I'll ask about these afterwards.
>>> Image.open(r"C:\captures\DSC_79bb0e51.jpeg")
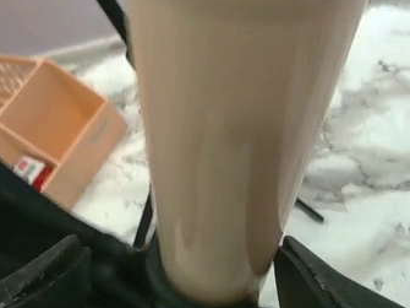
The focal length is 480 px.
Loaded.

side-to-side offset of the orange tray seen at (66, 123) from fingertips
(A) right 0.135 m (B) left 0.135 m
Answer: B
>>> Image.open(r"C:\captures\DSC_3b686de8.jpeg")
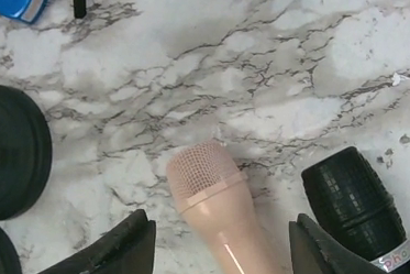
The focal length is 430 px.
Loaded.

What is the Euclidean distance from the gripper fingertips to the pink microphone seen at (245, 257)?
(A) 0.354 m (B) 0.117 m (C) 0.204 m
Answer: B
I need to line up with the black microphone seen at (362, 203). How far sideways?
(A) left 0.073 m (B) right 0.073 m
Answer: B
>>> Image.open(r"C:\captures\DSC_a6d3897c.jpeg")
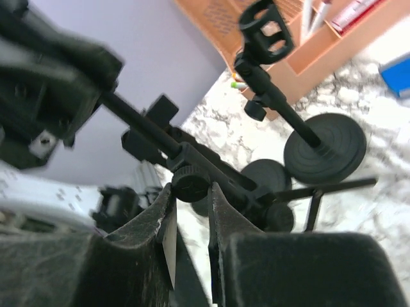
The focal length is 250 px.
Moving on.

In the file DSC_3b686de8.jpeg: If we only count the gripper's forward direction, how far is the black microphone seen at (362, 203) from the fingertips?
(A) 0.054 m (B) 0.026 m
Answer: A
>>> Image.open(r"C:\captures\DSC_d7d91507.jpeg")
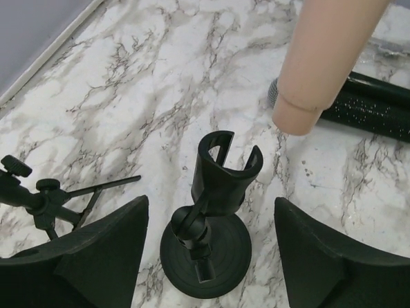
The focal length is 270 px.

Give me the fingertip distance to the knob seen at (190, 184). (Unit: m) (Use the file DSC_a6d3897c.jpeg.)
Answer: 0.011 m.
